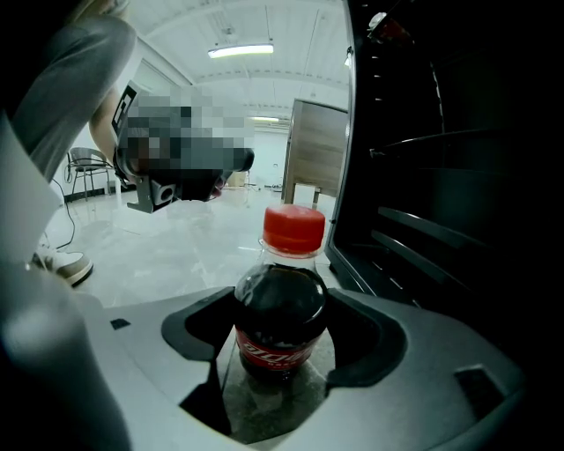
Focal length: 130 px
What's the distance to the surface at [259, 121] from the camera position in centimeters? Approximately 416 cm.
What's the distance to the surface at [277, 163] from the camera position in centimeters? Approximately 500 cm.
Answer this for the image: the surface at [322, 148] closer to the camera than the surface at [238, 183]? Yes.
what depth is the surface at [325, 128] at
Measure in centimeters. Approximately 77 cm.
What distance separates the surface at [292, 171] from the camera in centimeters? Approximately 85 cm.
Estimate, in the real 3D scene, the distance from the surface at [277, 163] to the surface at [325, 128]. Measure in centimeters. Approximately 458 cm.
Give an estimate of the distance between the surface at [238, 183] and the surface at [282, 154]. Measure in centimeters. Approximately 250 cm.
